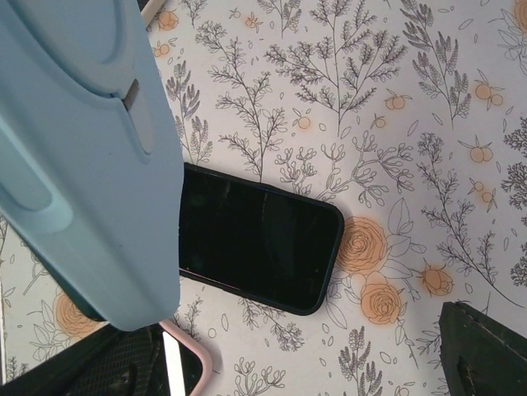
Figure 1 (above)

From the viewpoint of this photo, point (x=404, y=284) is 23 centimeters away.
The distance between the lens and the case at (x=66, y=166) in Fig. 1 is 6 centimeters.
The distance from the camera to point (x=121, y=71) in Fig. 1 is 8 centimeters.
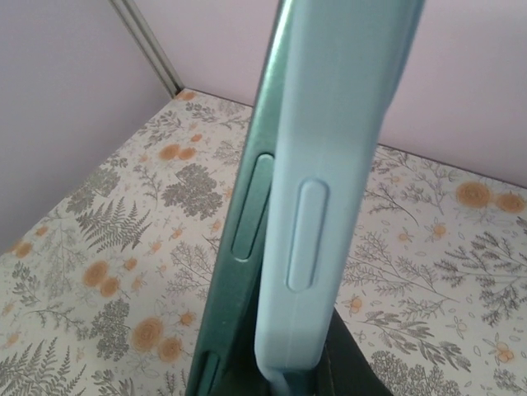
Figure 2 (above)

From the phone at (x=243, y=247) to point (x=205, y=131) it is 63 centimeters.
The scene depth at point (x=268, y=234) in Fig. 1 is 24 centimeters.
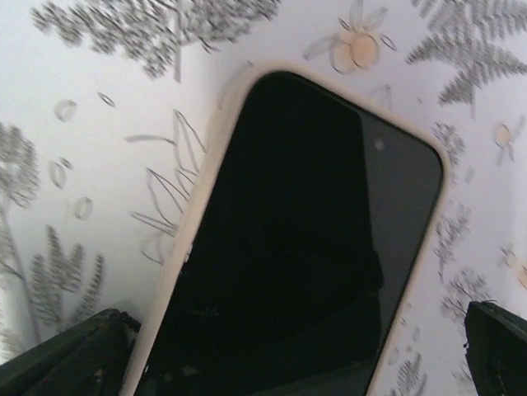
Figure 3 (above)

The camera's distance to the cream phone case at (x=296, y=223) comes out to 10 centimeters.
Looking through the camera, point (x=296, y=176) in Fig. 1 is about 25 centimeters away.
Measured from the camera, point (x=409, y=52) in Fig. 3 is 11 centimeters away.
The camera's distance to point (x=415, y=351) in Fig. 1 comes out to 22 centimeters.
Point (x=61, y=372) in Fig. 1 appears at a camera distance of 7 centimeters.
